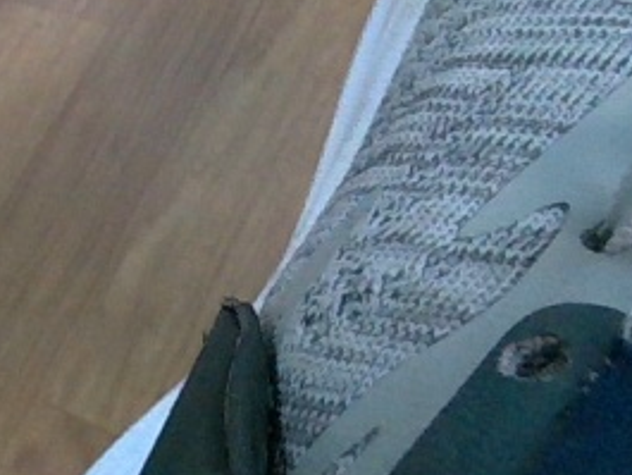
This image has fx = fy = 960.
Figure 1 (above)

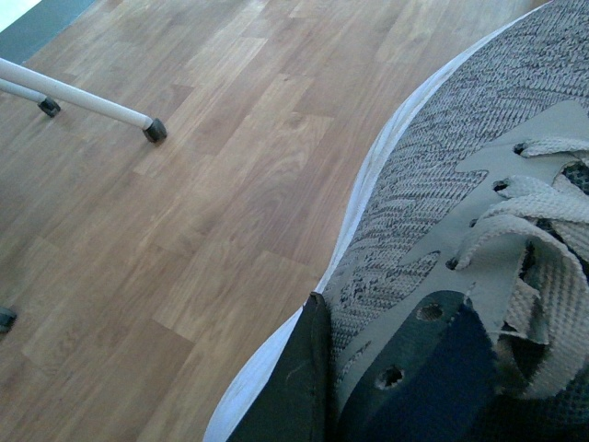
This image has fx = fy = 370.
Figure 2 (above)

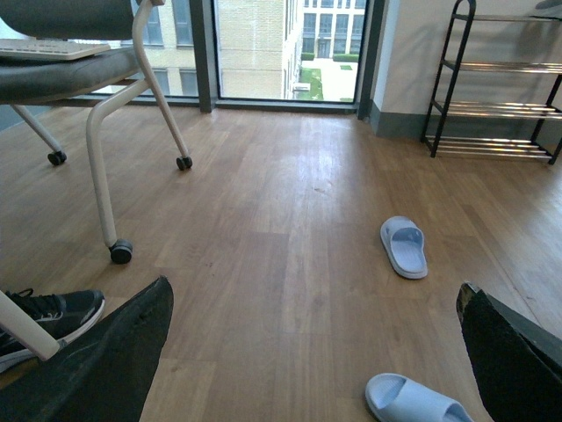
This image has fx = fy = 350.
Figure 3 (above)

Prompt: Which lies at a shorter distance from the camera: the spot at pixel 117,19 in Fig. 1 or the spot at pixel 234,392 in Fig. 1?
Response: the spot at pixel 234,392 in Fig. 1

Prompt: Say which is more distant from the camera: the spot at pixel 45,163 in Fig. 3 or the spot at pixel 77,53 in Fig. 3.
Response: the spot at pixel 45,163 in Fig. 3

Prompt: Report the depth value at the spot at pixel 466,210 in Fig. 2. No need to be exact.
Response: 9 cm

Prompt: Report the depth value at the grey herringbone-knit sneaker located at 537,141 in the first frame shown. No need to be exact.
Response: 10 cm

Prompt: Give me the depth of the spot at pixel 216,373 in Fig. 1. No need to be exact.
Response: 9 cm

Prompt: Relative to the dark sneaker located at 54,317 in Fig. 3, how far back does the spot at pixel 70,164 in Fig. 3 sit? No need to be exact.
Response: 66 cm

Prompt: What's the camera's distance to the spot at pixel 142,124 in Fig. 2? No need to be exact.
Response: 91 cm

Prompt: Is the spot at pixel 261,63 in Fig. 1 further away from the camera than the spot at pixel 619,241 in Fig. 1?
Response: yep

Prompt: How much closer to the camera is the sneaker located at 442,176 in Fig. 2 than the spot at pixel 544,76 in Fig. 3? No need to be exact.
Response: 137 cm

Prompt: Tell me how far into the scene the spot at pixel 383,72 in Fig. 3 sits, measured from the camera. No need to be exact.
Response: 159 cm

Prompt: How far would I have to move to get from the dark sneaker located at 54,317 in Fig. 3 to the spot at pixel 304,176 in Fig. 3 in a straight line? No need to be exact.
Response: 86 cm

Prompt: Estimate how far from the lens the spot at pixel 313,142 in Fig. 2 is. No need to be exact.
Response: 78 cm

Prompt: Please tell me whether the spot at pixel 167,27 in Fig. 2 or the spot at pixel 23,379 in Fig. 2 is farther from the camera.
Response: the spot at pixel 167,27 in Fig. 2

